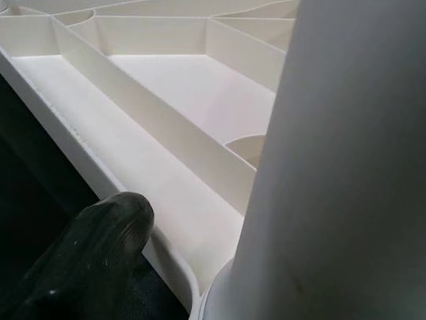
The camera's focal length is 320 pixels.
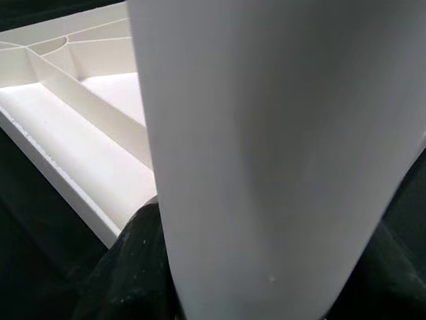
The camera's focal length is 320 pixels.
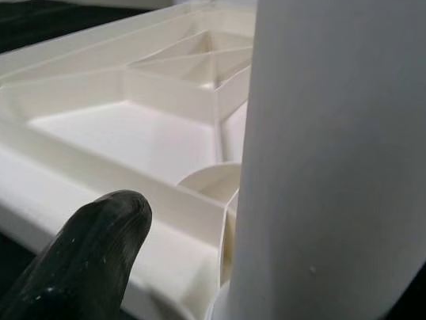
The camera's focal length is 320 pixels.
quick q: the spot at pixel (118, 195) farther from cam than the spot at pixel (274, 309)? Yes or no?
Yes.

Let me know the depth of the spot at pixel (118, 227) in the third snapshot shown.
Around 73 millimeters.

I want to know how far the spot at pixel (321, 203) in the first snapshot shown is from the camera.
Around 61 millimeters.

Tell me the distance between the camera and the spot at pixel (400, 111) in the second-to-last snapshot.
Around 49 millimeters.

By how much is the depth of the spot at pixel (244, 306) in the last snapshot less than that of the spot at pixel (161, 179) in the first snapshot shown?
82 millimeters.

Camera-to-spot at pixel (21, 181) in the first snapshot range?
Around 160 millimeters.

